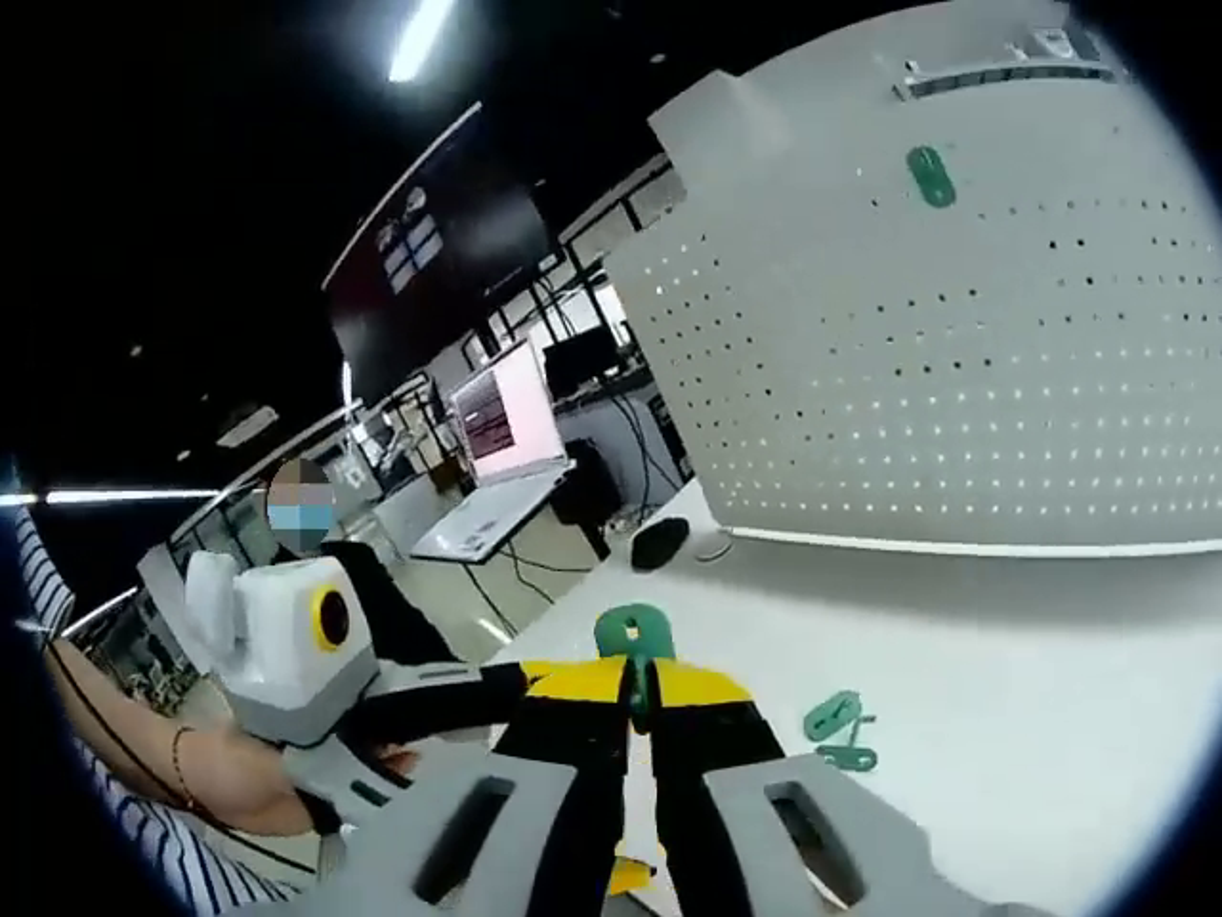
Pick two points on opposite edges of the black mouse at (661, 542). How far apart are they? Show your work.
Actual size: about 9.3 cm
Endpoints: (630, 560), (688, 527)
Size in pixels = sqrt((688 - 630)^2 + (560 - 527)^2) = 67 px
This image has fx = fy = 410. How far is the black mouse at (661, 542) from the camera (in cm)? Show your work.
Depth = focal length * actual size / size in pixels = 410 * 9.3 / 67 = 56.9 cm
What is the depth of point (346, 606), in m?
0.131
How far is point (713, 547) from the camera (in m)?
0.503
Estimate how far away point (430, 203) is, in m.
0.523
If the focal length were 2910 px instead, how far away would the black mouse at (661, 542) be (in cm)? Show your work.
Depth = focal length * actual size / size in pixels = 2910 * 9.3 / 67 = 403.9 cm
